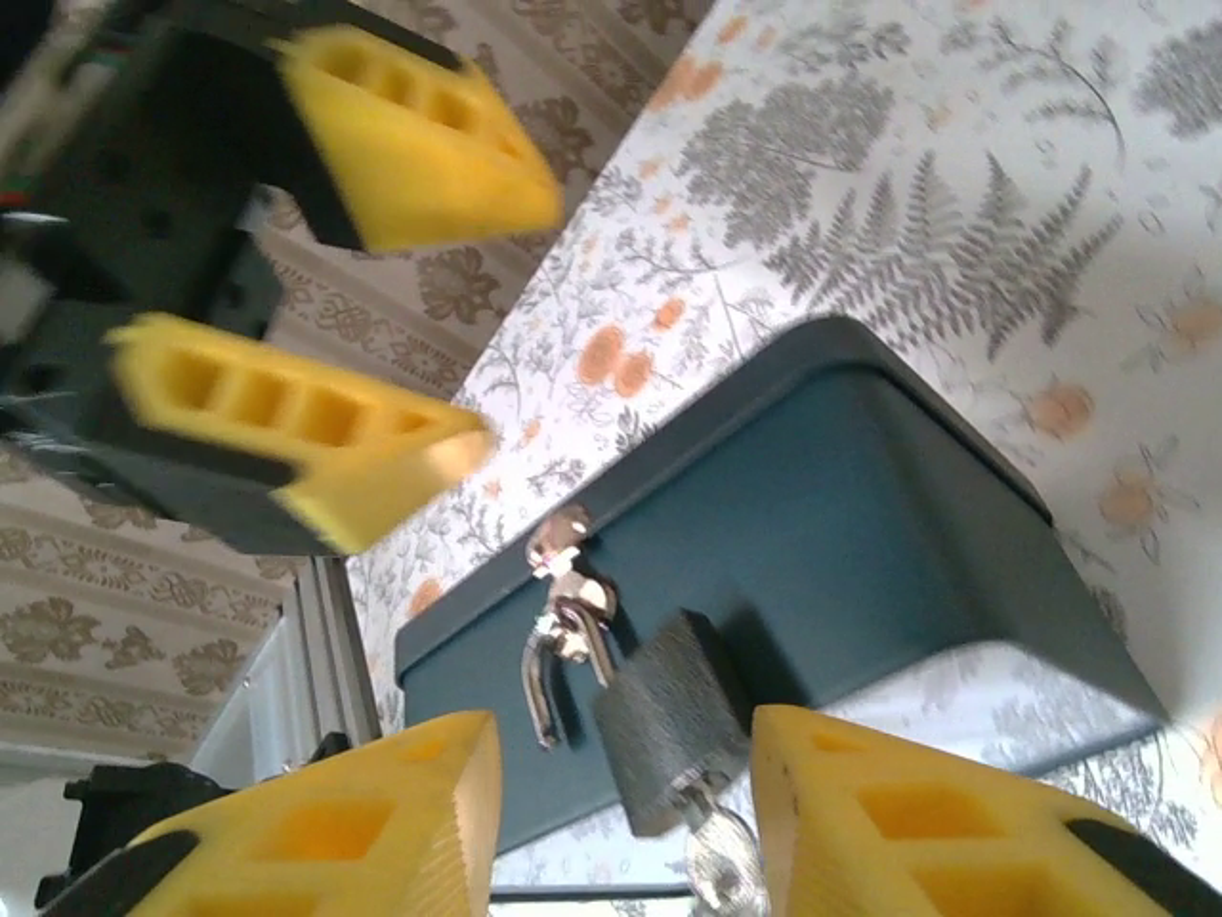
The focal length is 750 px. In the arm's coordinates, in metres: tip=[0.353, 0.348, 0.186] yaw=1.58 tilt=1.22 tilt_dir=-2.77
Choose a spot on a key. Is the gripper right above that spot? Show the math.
Key: pixel (716, 854)
Going straight down, the gripper lands at: (1080, 865)
Gap right in the picture ≈ -0.017 m
Gap up in the picture ≈ -0.008 m
Picture right, in the arm's axes = (cos(yaw), sin(yaw)) = (cos(1.58), sin(1.58)) = (-0.009, 1.000)
Picture up, in the arm's axes = (-sin(yaw), cos(yaw)) = (-1.000, -0.009)
Move = gap right * picture right + gap up * picture up = -0.017 * (-0.009, 1.000) + (-0.008) * (-1.000, -0.009) = (0.008, -0.017) m
New position = tip + move = (0.353, 0.348) + (0.008, -0.017) = (0.361, 0.331) m
Distance to move = sqrt(0.008^2 + (-0.017)^2) = 0.019 m
Lined up (within 0.02 m)? 0.019 < 0.02, so yes
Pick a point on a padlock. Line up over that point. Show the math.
Padlock: pixel (669, 723)
Going straight down, the gripper lands at: (1080, 865)
Gap right in the picture ≈ -0.019 m
Gap up in the picture ≈ 0.013 m
Picture right, in the arm's axes = (cos(yaw), sin(yaw)) = (cos(1.58), sin(1.58)) = (-0.009, 1.000)
Picture up, in the arm's axes = (-sin(yaw), cos(yaw)) = (-1.000, -0.009)
Move = gap right * picture right + gap up * picture up = -0.019 * (-0.009, 1.000) + 0.013 * (-1.000, -0.009) = (-0.013, -0.019) m
New position = tip + move = (0.353, 0.348) + (-0.013, -0.019) = (0.340, 0.329) m
Distance to move = sqrt((-0.013)^2 + (-0.019)^2) = 0.023 m
Lined up already (within 0.02 m)? 0.023 >= 0.02, so no
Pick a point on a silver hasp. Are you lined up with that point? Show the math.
Silver hasp: pixel (560, 621)
Going straight down, the gripper lands at: (1080, 865)
Gap right in the picture ≈ -0.055 m
Gap up in the picture ≈ 0.046 m
Picture right, in the arm's axes = (cos(yaw), sin(yaw)) = (cos(1.58), sin(1.58)) = (-0.009, 1.000)
Picture up, in the arm's axes = (-sin(yaw), cos(yaw)) = (-1.000, -0.009)
Move = gap right * picture right + gap up * picture up = -0.055 * (-0.009, 1.000) + 0.046 * (-1.000, -0.009) = (-0.046, -0.055) m
New position = tip + move = (0.353, 0.348) + (-0.046, -0.055) = (0.307, 0.293) m
Distance to move = sqrt((-0.046)^2 + (-0.055)^2) = 0.072 m
Lined up (within 0.02 m)? 0.072 >= 0.02, so no
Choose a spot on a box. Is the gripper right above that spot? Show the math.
Box: pixel (802, 516)
Going straight down, the gripper lands at: (1080, 865)
Gap right in the picture ≈ 0.007 m (as if seen from straight overhead; perspective puts the point's pixel left of the landing spot)
Gap up in the picture ≈ 0.048 m
Picture right, in the arm's axes = (cos(yaw), sin(yaw)) = (cos(1.58), sin(1.58)) = (-0.009, 1.000)
Picture up, in the arm's axes = (-sin(yaw), cos(yaw)) = (-1.000, -0.009)
Move = gap right * picture right + gap up * picture up = 0.007 * (-0.009, 1.000) + 0.048 * (-1.000, -0.009) = (-0.048, 0.007) m
New position = tip + move = (0.353, 0.348) + (-0.048, 0.007) = (0.305, 0.355) m
Distance to move = sqrt((-0.048)^2 + 0.007^2) = 0.049 m
Lined up (within 0.02 m)? 0.049 >= 0.02, so no
